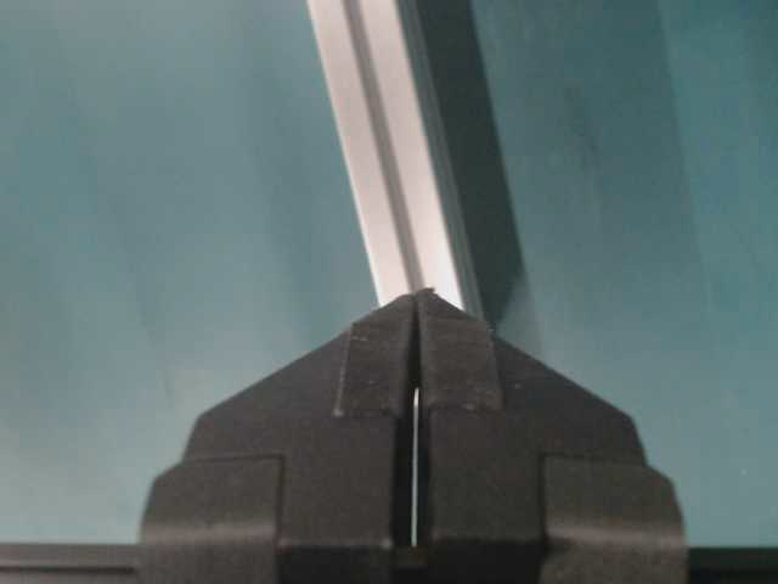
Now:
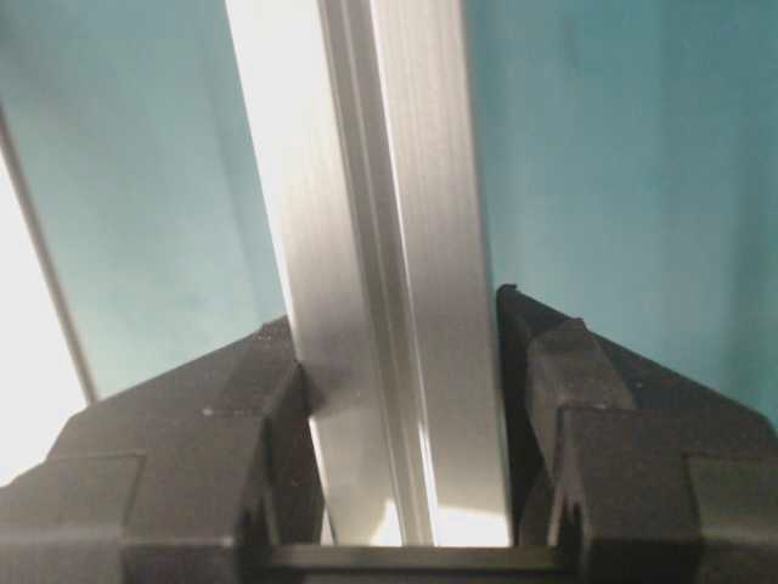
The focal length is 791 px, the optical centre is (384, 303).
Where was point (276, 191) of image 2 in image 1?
moved
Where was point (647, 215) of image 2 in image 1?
[737, 346]
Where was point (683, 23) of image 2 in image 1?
[757, 68]
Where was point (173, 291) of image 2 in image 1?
[85, 490]
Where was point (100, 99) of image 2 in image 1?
out of view
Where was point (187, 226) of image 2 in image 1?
[99, 401]
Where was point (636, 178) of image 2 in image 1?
[714, 292]
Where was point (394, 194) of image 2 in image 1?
moved
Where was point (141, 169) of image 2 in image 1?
[35, 328]
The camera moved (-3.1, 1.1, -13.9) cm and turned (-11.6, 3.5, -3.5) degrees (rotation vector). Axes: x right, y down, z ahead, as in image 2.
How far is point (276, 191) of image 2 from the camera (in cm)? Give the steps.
Same point in image 1: it moved, so can't triangulate
Depth by eye ~ 10.8 cm
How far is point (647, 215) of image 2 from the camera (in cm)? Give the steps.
Same point in image 1: (737, 346)
Lens distortion: small
Without the rotation = (737, 346) rotated by (11.6, -3.5, 3.5) degrees = (684, 206)
Disparity in x = 684 - 647 = 37 px
Pixels from centre = 684 - 384 = 300 px
Depth = (focal length * move right - pixels from centre * move ahead) / disparity = (791 * (-3.1) - 300 * (-13.9)) / 37 = (-2452.1 - (-4170)) / 37 = 1717.9 / 37 = 46.4 cm
